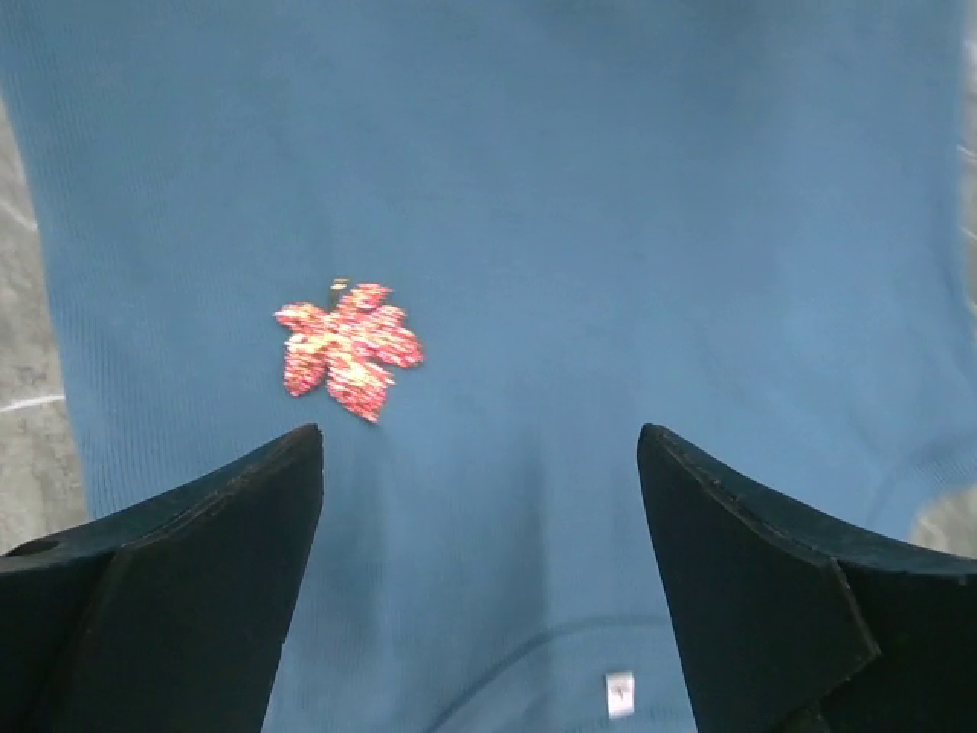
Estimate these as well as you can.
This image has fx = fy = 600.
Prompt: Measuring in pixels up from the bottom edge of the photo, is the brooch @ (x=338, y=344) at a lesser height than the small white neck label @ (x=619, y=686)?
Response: no

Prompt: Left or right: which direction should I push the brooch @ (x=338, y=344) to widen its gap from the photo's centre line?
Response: left

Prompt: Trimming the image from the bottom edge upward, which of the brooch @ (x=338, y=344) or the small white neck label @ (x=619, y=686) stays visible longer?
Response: the brooch

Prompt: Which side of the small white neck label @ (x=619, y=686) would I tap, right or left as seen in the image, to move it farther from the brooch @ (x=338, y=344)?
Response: left

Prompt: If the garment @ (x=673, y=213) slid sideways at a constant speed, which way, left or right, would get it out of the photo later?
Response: left

